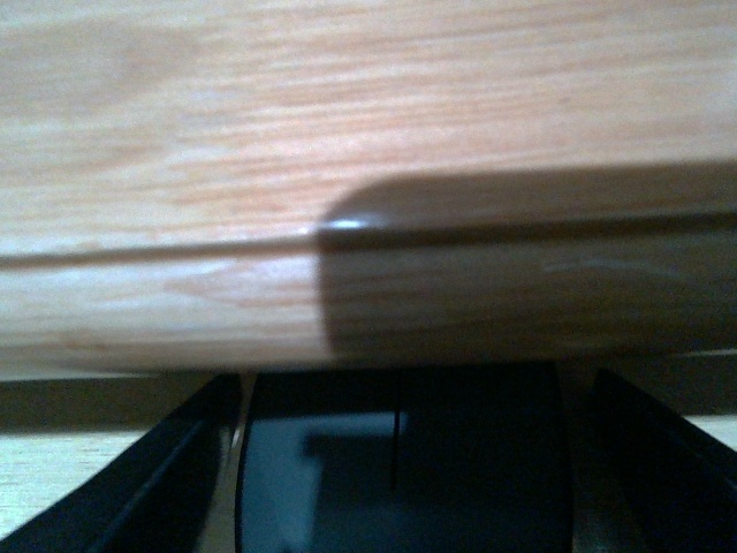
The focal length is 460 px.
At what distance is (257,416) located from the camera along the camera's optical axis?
0.285 feet

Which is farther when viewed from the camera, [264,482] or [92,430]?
[92,430]

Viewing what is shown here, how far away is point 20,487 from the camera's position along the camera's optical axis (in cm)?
10.9

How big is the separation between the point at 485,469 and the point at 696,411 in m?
0.057

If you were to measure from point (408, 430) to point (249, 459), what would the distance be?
0.098ft

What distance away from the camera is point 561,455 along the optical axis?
79 mm

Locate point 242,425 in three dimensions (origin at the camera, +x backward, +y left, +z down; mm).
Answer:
(-105, 29, 33)

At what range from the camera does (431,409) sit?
3.24 inches

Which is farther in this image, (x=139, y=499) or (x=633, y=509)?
(x=633, y=509)

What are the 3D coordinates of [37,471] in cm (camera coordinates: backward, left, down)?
(-11.0, 8.1, 4.6)

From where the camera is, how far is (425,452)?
3.15 inches

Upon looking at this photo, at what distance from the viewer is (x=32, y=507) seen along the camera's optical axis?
0.108 metres

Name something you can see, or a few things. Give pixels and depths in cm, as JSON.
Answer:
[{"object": "mouse", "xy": [397, 478], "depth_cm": 7.9}]

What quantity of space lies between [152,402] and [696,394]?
12.8 cm

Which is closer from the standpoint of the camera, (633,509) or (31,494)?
(633,509)

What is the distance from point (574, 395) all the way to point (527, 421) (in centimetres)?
2.9

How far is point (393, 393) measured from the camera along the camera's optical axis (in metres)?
0.084

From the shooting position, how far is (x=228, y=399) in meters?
0.094
